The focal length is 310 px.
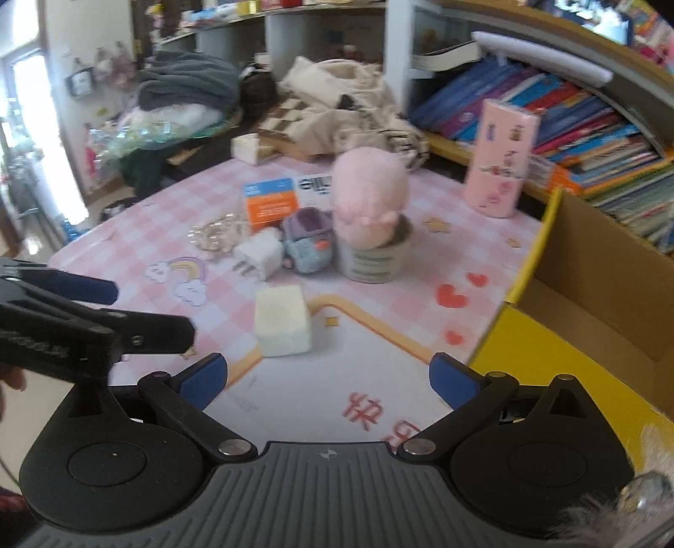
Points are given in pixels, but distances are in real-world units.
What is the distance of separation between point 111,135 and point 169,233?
1.283 feet

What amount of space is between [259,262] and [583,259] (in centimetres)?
34.5

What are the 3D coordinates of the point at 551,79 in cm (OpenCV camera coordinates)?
(37.1, -33.1, 33.4)

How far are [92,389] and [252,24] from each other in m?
1.29

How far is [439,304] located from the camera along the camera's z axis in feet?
0.97

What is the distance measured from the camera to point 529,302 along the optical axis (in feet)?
0.94

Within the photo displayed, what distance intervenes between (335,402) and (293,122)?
18.89 inches

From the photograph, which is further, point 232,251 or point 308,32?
point 308,32

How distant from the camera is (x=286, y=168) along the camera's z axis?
50.9cm

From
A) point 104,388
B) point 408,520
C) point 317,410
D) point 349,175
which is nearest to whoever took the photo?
point 408,520

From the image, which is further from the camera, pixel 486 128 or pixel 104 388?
pixel 486 128

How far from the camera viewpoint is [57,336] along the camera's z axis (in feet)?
0.25

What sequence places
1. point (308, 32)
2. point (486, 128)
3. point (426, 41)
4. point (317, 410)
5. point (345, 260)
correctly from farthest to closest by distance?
point (308, 32), point (426, 41), point (486, 128), point (345, 260), point (317, 410)

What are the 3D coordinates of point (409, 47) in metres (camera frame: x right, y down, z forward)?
(0.143, -0.395, 0.413)

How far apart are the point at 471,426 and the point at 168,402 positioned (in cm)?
7.4

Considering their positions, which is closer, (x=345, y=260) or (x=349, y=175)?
(x=349, y=175)

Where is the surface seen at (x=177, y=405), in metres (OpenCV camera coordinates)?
(-0.037, 0.031, 0.069)

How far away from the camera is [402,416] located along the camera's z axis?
21.6 cm

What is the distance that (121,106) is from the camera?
182.4cm

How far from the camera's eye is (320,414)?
219 millimetres

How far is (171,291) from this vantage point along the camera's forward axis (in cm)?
30.7

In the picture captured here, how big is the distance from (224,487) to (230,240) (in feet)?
1.14

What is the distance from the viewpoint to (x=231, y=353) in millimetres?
256
